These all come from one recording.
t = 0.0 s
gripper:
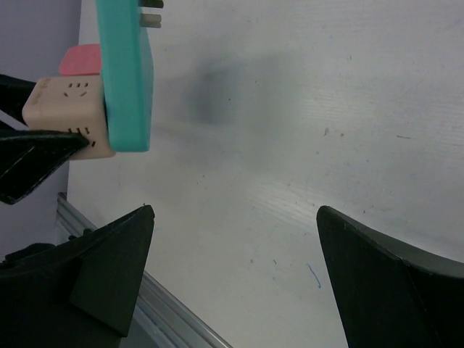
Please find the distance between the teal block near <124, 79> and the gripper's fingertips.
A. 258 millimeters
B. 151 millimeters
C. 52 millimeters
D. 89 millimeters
B. 151 millimeters
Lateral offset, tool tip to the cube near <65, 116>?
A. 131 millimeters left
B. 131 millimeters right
A. 131 millimeters left
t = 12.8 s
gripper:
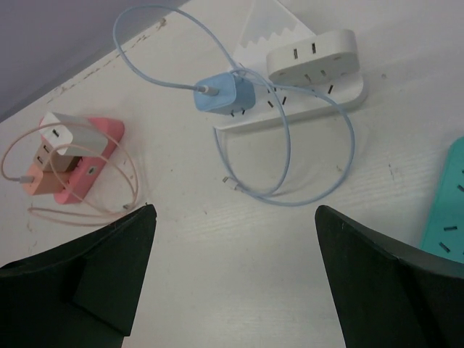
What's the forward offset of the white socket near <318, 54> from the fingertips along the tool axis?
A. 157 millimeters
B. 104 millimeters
B. 104 millimeters
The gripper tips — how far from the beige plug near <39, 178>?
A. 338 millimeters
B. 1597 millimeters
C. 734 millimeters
A. 338 millimeters
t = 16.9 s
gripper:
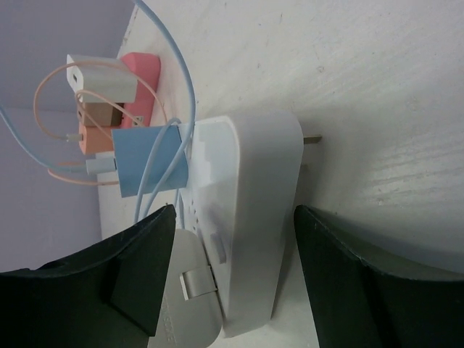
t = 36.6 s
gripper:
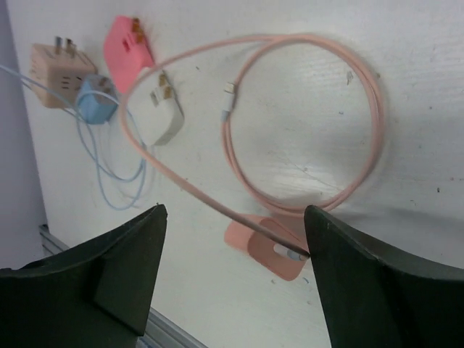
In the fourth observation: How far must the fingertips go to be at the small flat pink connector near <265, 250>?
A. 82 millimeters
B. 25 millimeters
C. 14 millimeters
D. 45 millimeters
D. 45 millimeters
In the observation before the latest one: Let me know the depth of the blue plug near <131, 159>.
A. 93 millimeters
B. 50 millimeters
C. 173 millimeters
C. 173 millimeters
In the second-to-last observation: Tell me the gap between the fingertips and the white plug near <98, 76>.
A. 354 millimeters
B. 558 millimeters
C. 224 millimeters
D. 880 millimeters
C. 224 millimeters
